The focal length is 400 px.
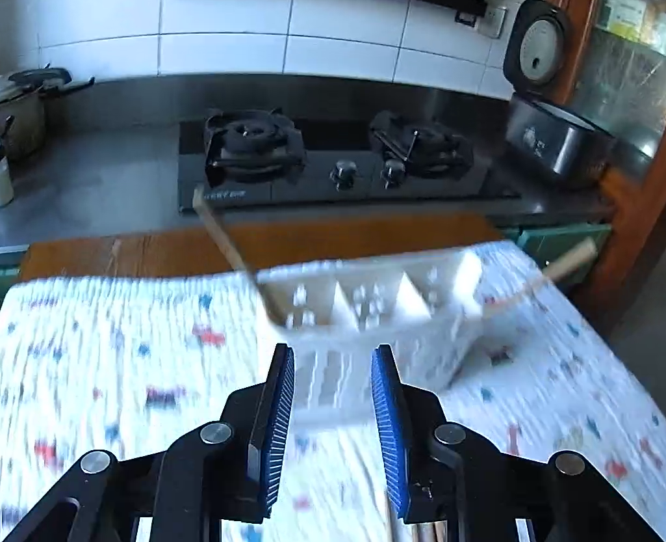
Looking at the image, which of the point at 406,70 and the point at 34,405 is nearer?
the point at 34,405

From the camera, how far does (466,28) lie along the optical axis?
1.011 m

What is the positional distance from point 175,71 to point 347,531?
1.010 m

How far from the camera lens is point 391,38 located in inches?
38.61

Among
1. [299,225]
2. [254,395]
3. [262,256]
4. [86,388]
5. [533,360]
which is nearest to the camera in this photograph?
[254,395]

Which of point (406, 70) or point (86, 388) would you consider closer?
point (86, 388)

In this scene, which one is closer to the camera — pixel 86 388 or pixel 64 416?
pixel 64 416

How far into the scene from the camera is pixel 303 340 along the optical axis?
25.7 cm

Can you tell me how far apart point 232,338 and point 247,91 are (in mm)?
756

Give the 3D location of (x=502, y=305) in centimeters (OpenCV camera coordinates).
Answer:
(23.4, 4.9, 51.8)

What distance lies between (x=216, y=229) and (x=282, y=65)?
60.7 cm

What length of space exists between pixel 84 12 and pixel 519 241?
3.836ft

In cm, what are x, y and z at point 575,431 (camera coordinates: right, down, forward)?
(26.9, 18.2, 36.3)

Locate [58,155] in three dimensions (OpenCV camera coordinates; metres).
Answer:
(-0.613, -0.252, 0.715)

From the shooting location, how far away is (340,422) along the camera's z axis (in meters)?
0.348

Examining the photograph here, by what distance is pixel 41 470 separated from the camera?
253 millimetres

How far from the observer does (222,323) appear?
430 millimetres

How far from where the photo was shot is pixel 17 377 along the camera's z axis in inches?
12.40

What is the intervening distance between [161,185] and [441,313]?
22.64 inches

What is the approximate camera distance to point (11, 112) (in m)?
0.586

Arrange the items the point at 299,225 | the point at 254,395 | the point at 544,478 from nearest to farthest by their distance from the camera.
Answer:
the point at 544,478
the point at 254,395
the point at 299,225

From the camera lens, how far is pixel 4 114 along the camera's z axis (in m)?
0.572

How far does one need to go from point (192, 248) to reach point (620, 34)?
1318 mm
